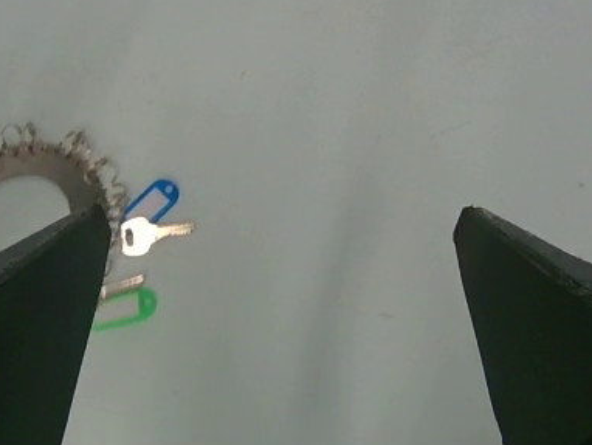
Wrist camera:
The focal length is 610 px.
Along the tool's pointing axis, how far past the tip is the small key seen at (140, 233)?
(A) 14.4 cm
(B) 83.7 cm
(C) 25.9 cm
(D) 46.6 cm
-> A
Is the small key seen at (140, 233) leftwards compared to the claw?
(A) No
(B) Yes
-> B
